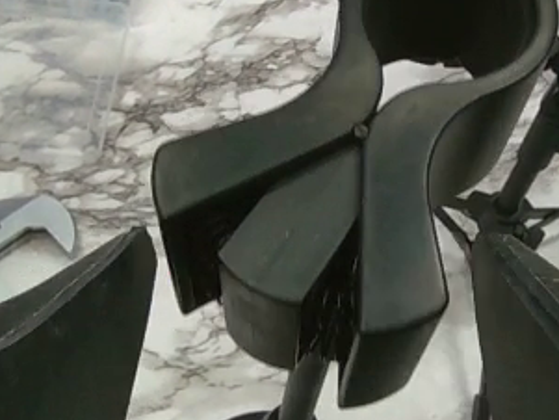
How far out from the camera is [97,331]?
0.396 ft

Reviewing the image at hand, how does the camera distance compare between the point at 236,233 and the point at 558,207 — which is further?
the point at 558,207

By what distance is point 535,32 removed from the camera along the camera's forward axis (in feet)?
0.470

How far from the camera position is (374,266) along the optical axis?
11.6 centimetres

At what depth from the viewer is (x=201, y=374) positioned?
1.418ft

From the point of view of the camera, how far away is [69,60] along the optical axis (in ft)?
1.846

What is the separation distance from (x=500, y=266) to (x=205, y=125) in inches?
16.98

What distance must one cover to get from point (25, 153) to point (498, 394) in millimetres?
445

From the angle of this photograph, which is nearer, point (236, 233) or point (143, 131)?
point (236, 233)

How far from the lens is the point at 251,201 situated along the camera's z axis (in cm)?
12.6

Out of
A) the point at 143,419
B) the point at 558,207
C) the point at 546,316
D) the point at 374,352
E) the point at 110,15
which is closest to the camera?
the point at 546,316

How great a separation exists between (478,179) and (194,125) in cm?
40.1

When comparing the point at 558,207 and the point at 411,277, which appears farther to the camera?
the point at 558,207

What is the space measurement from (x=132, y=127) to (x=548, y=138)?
0.977 ft

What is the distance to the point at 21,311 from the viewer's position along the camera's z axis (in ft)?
0.348

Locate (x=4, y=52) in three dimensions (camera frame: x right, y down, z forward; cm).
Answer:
(-20.7, -11.9, 56.3)

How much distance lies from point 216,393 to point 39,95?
259mm

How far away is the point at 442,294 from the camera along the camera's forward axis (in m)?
0.115

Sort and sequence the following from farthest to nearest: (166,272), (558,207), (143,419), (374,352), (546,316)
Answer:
(558,207) > (166,272) > (143,419) > (374,352) > (546,316)

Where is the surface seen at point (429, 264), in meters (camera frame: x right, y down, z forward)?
(0.024, 0.009, 0.115)

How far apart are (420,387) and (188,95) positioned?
10.69 inches

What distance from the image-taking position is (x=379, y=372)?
4.91 inches

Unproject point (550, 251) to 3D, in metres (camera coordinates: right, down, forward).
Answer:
(0.190, 0.029, 0.495)
